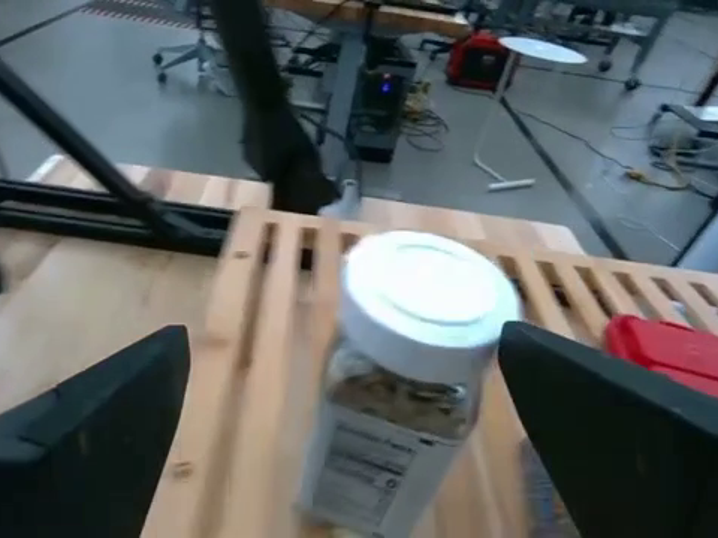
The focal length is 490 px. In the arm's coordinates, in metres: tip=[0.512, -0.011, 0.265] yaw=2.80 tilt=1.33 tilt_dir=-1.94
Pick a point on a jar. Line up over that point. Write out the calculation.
Jar: at (407, 374)
Where the gripper would land: below the image
Offset right in the image ≈ 0.015 m
Offset up in the image ≈ -0.001 m
Image right, in the arm's axes = (cos(yaw), sin(yaw)) = (cos(2.80), sin(2.80)) = (-0.942, 0.335)
Image up, in the arm's axes = (-sin(yaw), cos(yaw)) = (-0.335, -0.942)
Move = offset right × image right + offset up × image up = 0.015 × (-0.942, 0.335) + (-0.001) × (-0.335, -0.942) = (-0.014, 0.006) m
New position = tip + move = (0.512, -0.011) + (-0.014, 0.006) = (0.498, -0.005) m
Distance to move = √((-0.014)² + 0.006²) = 0.015 m
Lined up before moving (within 0.02 m)? 0.015 < 0.02, so yes
